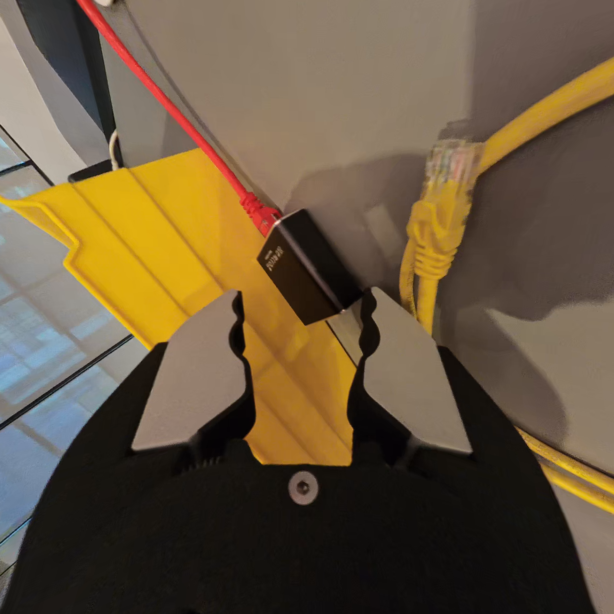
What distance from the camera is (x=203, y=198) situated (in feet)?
0.517

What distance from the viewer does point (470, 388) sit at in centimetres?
7.5

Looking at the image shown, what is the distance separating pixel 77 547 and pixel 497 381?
0.499 feet

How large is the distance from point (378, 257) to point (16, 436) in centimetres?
320.3

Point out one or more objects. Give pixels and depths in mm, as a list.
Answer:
- black switch (307, 267): 131 mm

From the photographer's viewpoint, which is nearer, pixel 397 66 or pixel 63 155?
pixel 397 66

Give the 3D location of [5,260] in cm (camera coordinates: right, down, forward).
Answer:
(-235.8, -36.2, 201.7)

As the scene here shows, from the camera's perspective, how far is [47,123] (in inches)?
82.17

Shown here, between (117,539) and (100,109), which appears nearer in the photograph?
(117,539)

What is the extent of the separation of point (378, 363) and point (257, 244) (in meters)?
0.125

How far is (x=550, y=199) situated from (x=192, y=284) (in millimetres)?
154

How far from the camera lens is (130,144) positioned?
262 mm

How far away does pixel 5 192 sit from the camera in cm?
201.2

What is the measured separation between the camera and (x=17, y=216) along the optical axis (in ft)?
6.717

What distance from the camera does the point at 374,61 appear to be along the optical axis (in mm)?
76

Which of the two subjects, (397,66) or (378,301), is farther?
(378,301)

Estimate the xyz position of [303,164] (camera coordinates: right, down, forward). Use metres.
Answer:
(-0.001, -0.066, 0.120)

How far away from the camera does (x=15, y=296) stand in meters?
2.041
